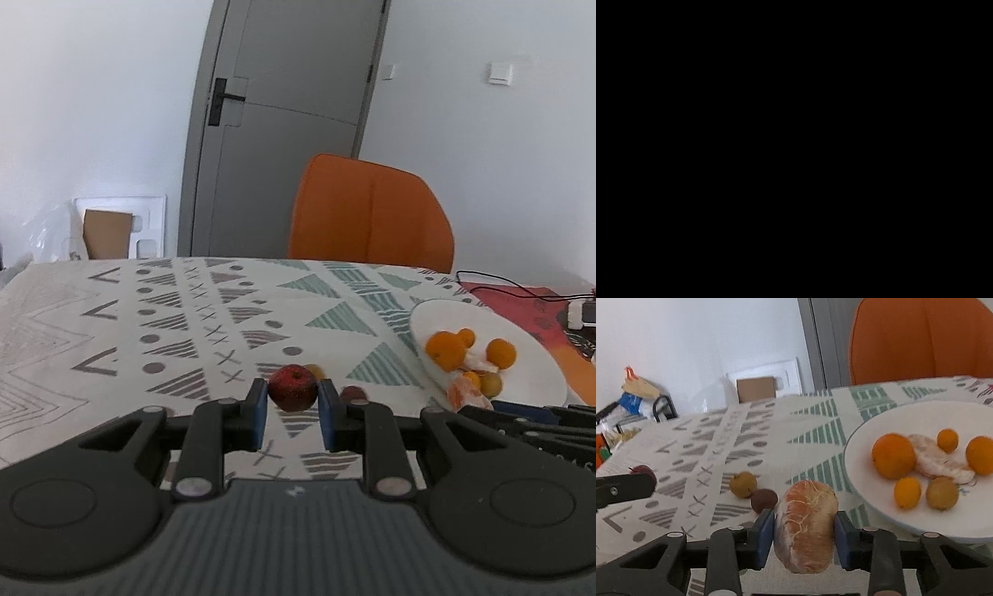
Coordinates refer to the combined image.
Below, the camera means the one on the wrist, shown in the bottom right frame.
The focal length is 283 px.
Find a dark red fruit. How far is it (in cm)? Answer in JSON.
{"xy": [764, 499], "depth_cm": 24.7}
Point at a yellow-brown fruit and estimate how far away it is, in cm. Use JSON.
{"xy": [743, 485], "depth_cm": 27.3}
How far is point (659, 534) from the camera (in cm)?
25.1
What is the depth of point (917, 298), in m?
0.66
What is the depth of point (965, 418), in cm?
28.0
